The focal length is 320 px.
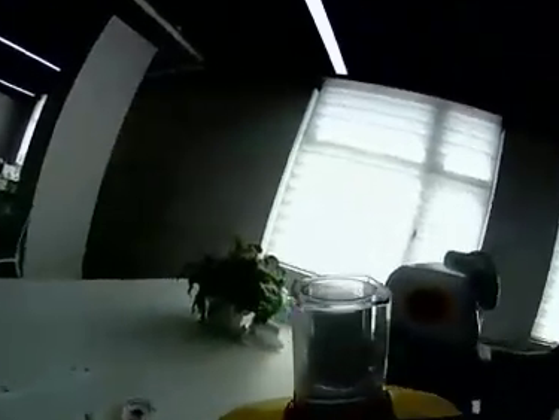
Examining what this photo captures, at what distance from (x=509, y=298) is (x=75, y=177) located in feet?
12.64

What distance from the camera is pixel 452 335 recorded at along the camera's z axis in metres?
0.17

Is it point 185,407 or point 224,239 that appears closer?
point 185,407

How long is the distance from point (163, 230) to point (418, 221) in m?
2.43

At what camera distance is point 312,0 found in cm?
165.2

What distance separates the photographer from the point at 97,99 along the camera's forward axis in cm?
245.8

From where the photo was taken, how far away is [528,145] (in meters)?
2.02

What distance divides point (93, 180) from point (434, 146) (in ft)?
10.32

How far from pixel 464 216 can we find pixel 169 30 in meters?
3.19

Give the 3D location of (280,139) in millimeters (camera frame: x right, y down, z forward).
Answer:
(0, -650, 2856)

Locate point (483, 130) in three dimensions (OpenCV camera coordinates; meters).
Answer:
(1.720, -0.755, 2.256)

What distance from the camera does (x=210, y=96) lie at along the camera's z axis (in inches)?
128.05

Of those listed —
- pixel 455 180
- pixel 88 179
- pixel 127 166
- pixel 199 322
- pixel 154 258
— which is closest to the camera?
pixel 199 322

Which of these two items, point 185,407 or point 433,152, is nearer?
point 185,407

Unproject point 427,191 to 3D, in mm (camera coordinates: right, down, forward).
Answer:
(1186, -173, 2357)

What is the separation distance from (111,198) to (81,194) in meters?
0.84

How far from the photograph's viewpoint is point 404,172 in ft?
8.06

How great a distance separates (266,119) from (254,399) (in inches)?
103.56

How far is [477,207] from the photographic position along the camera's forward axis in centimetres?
217.1

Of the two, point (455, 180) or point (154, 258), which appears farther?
point (154, 258)

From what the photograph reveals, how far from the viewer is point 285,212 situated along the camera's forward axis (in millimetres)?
2769

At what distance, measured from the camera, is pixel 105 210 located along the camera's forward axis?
3417 mm

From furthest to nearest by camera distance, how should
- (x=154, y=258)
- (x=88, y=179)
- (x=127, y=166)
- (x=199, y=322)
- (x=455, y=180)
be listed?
(x=127, y=166) → (x=154, y=258) → (x=88, y=179) → (x=455, y=180) → (x=199, y=322)
